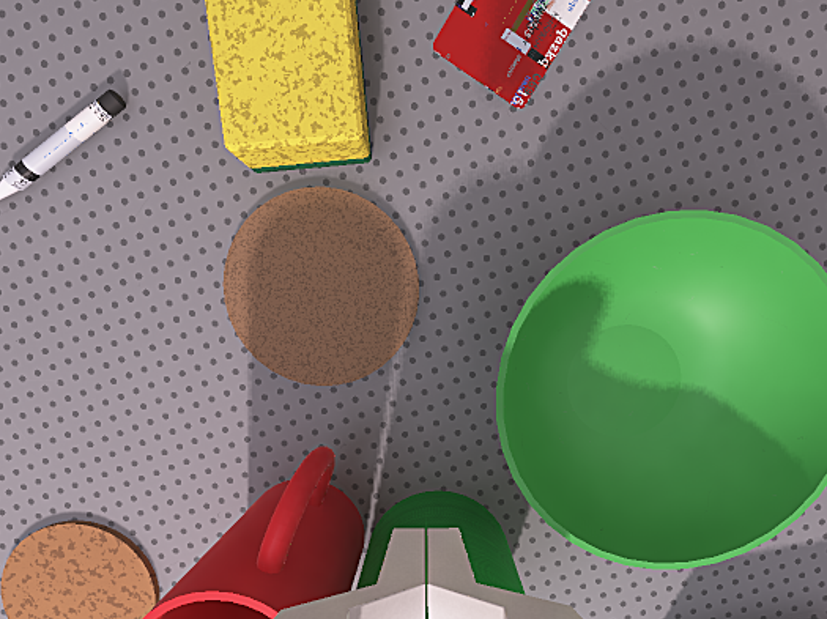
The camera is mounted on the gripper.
**Question:** the move, not forward, that aims the claw at the coaster located at [320, 285]? (Unit: inches) A rough figure will do. Return JSON. Use signs: + is left and down.
**Answer:** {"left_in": 2, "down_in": -3}

**Question:** how far the card located at [509, 38] from gripper fingers
(Unit: inches) A rough figure will do. Return JSON.
**Answer:** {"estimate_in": 9}

**Question:** Are you pointing at the mug located at [251, 578] closely enough that the miss is under 1.5 inches? Return JSON.
**Answer:** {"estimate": false}

**Question:** In the wrist camera, up or down from the end effector centerline, how far is the pen located at [59, 145]? (Unit: inches) A rough figure will do. Return JSON. Count down as positive.
**Answer:** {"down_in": -6}

**Question:** how far is the pen located at [59, 145] off the gripper centerline, left or right? (Unit: inches) A rough figure will do. Return JSON. Count left as positive.
**Answer:** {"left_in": 7}

**Question:** Needed: the hand-frame displacement taking the fingertips to the coaster located at [77, 591]. (Unit: inches) A rough figure will do. Return JSON. Count left and down and forward as positive.
**Answer:** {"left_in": 8, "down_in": 3, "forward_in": 4}

**Question:** does the gripper need to shift left to line up with the bowl located at [679, 389]
Return JSON.
**Answer:** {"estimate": false}

